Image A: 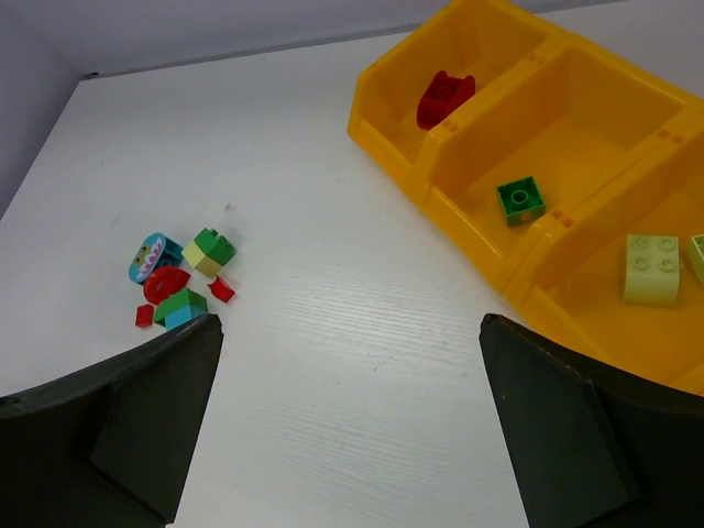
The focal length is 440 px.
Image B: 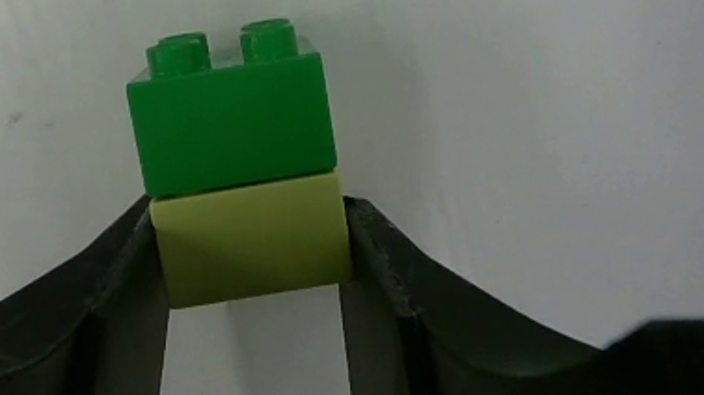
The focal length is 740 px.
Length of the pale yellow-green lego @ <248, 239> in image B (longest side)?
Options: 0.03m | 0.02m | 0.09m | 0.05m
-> 0.03m
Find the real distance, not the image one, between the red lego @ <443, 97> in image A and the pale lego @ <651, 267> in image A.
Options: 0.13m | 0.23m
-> 0.23m
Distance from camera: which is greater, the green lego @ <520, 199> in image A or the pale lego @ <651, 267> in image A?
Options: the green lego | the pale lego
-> the green lego
